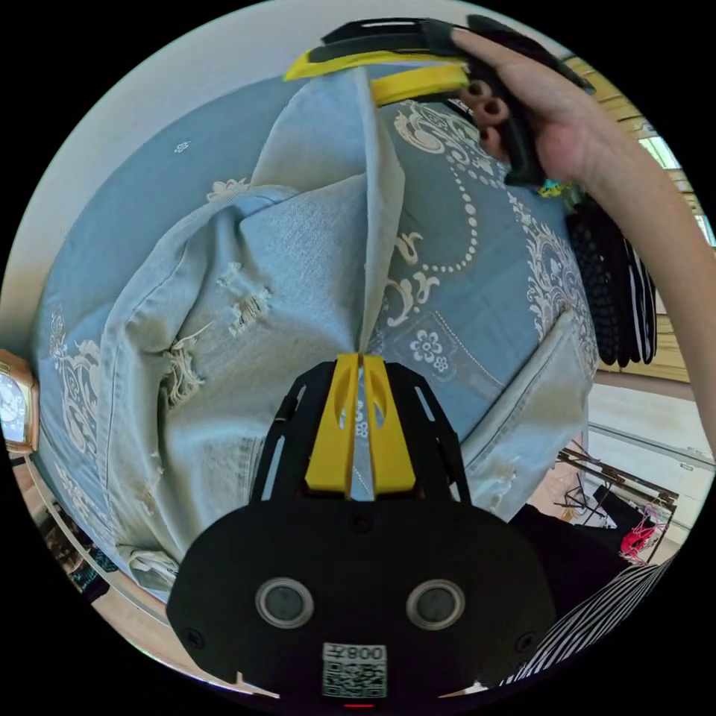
**The spot at (344, 533) is how far from the camera? (Unit: cm)**
4.5 cm, roughly.

**Let me know the depth of the spot at (414, 535). (Unit: cm)**
The camera is 4.4 cm from the spot at (414, 535).

**Need depth of the spot at (397, 542) from the camera. (Unit: cm)**
The depth is 4.3 cm.

**Would the spot at (381, 536) be more than 3 cm from the camera in this shot?**
Yes.

**How far is the spot at (377, 513) from me, looking through this camera? (Unit: cm)**
The camera is 5.0 cm from the spot at (377, 513).

**what is distance of the spot at (316, 536) to the camera
(Unit: cm)**
Estimated at 4.4 cm.

**Find the depth of the spot at (438, 528). (Unit: cm)**
Roughly 4.5 cm from the viewpoint.

